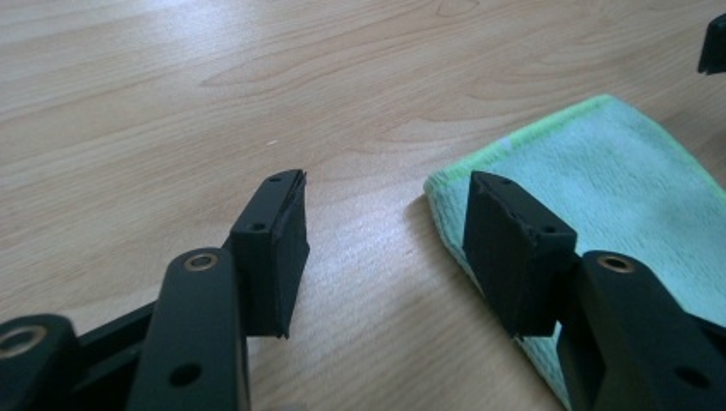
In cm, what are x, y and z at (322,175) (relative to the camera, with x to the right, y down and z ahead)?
(-1.5, -1.1, 13.7)

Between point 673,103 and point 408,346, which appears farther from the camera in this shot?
point 673,103

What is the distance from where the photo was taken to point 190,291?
62mm

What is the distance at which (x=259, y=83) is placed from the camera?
0.152 metres

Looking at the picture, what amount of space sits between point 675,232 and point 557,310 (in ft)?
0.318

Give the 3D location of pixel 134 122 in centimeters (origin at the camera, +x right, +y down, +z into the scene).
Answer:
(-8.2, -3.0, 13.3)

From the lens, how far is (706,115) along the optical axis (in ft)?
0.649

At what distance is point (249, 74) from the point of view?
0.502 ft

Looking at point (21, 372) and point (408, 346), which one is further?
point (408, 346)

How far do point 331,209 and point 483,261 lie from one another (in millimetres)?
60

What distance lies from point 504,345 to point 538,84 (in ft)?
0.426

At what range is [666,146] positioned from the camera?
0.508 feet

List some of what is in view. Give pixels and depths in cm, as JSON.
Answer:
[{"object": "cloth", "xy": [606, 172], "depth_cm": 14.0}]

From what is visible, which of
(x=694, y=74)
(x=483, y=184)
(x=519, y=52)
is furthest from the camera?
(x=694, y=74)

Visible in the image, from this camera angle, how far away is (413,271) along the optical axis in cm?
12.7

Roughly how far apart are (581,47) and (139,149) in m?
0.225

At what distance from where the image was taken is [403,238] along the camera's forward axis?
131 mm

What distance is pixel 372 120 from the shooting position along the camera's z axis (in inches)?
6.05
